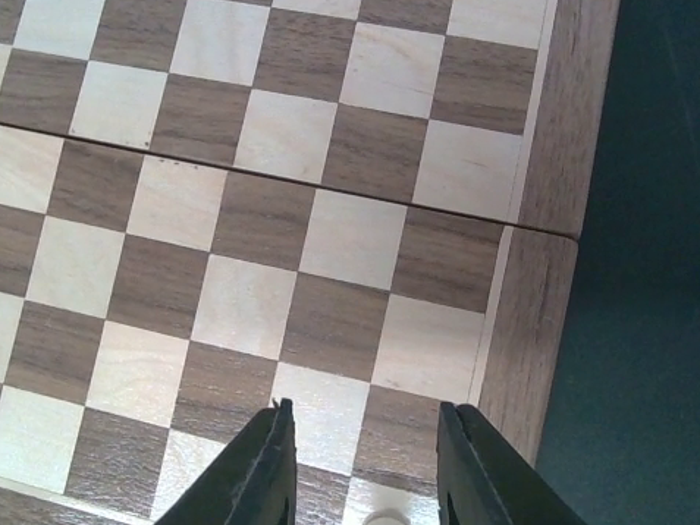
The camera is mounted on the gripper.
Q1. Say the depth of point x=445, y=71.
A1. ~7.4 in.

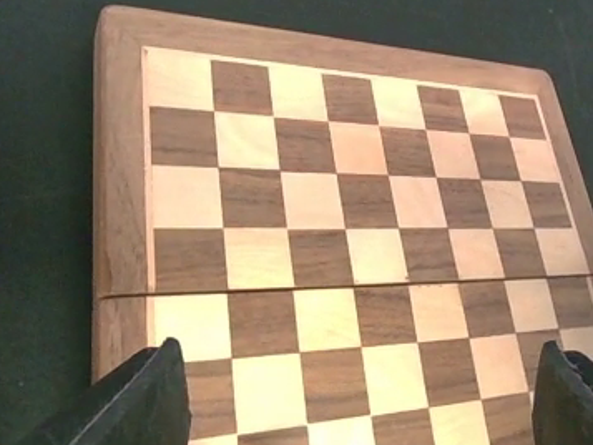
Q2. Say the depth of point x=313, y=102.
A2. ~13.4 in.

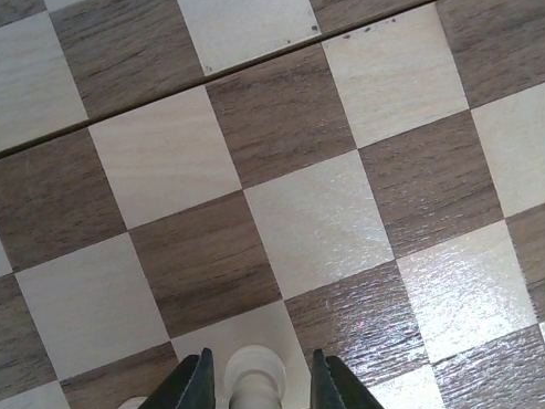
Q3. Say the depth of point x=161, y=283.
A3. ~4.3 in.

